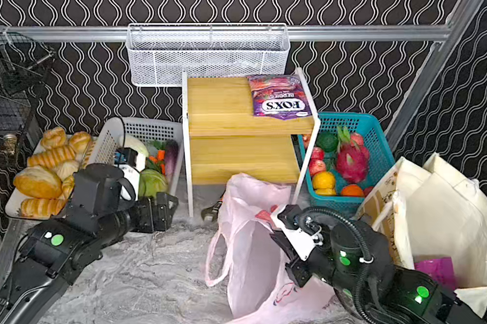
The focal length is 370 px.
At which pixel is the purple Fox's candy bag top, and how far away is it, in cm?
(278, 97), 82.0 cm
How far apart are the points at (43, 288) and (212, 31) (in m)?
0.743
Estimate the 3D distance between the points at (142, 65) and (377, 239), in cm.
64.9
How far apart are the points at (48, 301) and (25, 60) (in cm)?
80.7
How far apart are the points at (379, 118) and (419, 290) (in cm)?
83.5
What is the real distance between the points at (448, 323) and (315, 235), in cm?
19.3
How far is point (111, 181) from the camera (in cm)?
51.8
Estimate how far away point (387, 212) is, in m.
0.762
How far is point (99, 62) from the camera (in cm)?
105.7
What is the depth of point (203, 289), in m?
0.914
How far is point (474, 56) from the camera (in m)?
0.889
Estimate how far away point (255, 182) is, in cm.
85.6
